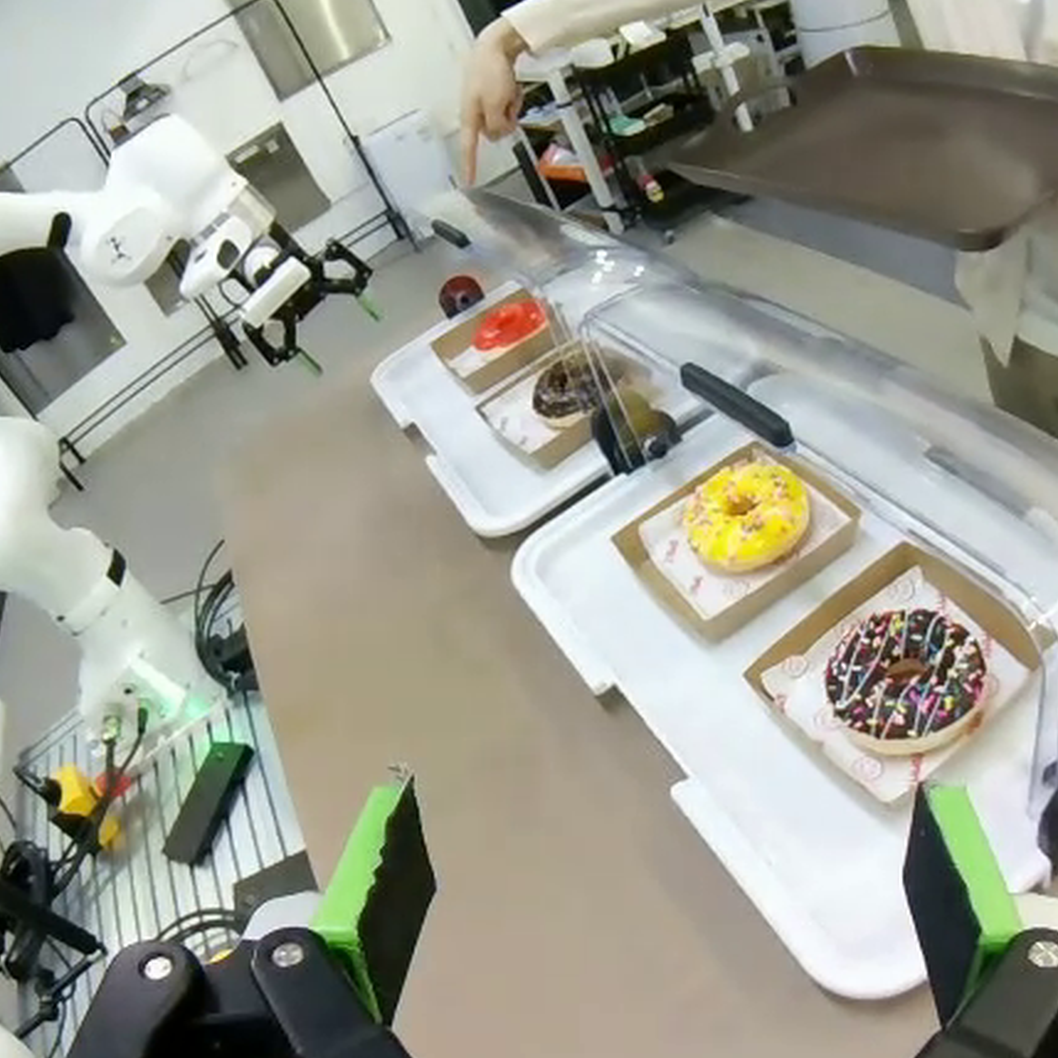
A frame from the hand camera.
[request] Tell me if the sprinkled chocolate donut at 906,676 is up or down from the yellow donut at 748,516 in this photo.
a. down
b. up
[reply] a.
[request] vertically in the picture, does the sprinkled chocolate donut at 906,676 go down or up to reach the white display tray at 802,837?
a. up
b. down
[reply] b.
[request] Compared with the white display tray at 802,837, is the cardboard tray at 797,570 down or up in the picture?
a. down
b. up
[reply] b.
[request] Looking at this image, is the yellow donut at 748,516 narrow enough for a gripper whose fingers open to 4.5cm?
a. No
b. Yes
[reply] a.
